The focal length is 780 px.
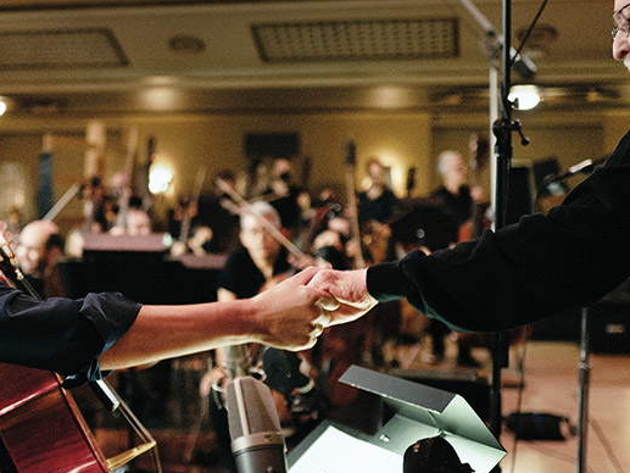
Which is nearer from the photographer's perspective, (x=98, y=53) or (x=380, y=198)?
(x=380, y=198)

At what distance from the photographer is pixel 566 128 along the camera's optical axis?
12.4 m

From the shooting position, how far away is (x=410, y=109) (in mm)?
12655

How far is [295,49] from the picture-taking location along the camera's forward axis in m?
10.7

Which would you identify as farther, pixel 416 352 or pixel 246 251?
pixel 416 352

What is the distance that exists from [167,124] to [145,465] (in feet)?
30.7

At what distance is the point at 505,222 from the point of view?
9.15 ft

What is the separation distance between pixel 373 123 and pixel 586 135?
332 centimetres

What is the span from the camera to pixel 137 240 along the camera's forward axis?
4920 millimetres

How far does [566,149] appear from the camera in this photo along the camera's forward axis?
40.8 feet

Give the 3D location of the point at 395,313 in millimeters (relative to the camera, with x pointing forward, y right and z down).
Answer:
(6501, 662, 640)

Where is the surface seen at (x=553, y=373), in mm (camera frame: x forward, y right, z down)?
(7686, 2305, 1326)

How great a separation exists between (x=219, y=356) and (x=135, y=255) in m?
1.12

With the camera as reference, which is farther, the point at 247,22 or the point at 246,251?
the point at 247,22

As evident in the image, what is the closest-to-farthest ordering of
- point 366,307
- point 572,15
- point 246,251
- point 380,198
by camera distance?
point 366,307 → point 246,251 → point 380,198 → point 572,15

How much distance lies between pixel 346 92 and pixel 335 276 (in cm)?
1082

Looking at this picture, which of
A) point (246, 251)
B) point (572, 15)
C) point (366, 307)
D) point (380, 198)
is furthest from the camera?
point (572, 15)

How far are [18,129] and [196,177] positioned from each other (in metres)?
3.33

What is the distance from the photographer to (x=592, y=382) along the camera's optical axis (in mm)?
7184

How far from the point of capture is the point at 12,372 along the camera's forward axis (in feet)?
6.68

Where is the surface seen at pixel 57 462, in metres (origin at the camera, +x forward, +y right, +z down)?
(1.93, -0.64, 0.57)

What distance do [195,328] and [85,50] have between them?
10278 millimetres

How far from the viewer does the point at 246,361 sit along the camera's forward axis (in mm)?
3575
